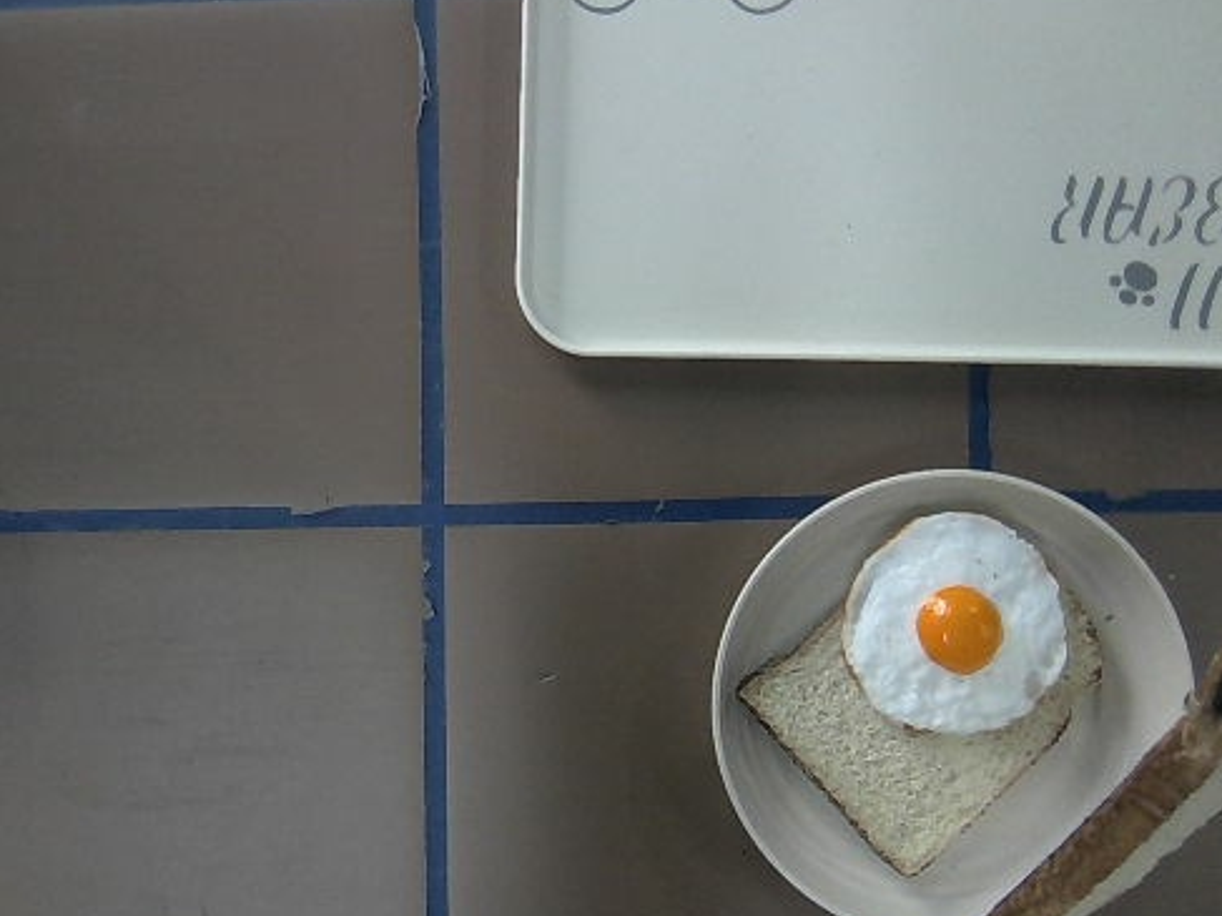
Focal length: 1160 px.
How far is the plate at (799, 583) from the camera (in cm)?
48.2
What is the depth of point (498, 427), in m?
0.52
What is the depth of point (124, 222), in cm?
52.8
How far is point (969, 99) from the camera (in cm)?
50.9
